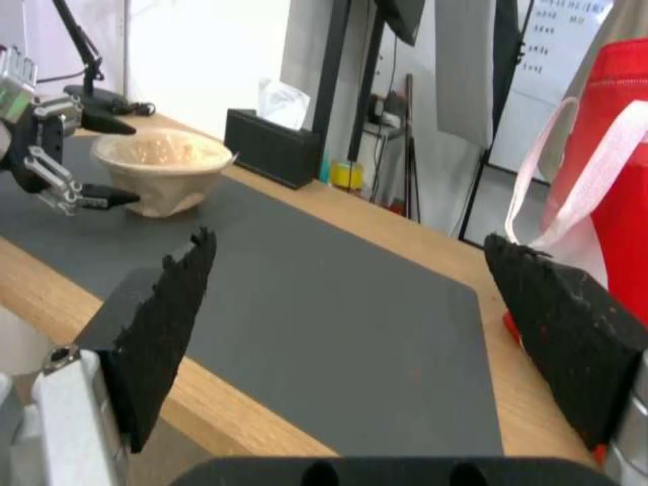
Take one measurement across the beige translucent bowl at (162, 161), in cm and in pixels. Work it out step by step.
Actual size ≈ 14.3 cm
Edge pixels: (162, 129), (162, 217)
Size in the image = 217 − 129 = 88 px
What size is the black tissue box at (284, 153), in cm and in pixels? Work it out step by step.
Actual size ≈ 24.7 cm
Edge pixels: (225, 131), (319, 166)
Size in the image = √((319 − 225)² + (166 − 131)²) = 100 px
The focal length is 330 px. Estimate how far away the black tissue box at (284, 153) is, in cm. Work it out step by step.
Distance from the camera = focal length × actual size / size in the image = 330 × 24.7 / 100 = 81.5 cm
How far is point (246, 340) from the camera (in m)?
0.336
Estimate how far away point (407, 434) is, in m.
0.296
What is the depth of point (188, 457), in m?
1.146
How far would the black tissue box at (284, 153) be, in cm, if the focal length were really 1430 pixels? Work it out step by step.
Distance from the camera = focal length × actual size / size in the image = 1430 × 24.7 / 100 = 353.2 cm
